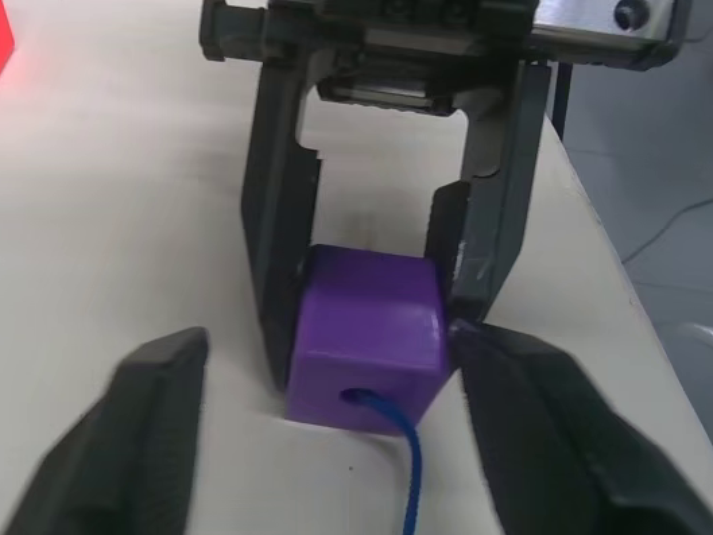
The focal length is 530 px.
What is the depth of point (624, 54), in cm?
10.2
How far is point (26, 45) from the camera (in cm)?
21.8
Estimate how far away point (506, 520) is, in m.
0.075
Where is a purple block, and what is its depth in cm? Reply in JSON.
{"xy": [369, 330], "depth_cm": 10.4}
